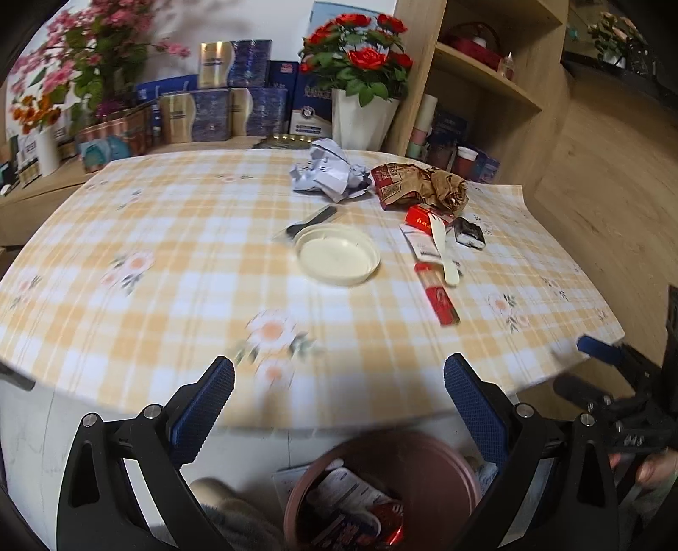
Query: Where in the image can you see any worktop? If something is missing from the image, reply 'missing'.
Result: (170, 271)
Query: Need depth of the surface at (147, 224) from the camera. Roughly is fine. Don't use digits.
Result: Twenty-seven centimetres
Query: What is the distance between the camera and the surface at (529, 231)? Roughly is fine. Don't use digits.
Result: Fifty-one centimetres
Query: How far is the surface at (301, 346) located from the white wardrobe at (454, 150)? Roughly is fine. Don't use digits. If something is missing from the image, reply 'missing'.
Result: missing
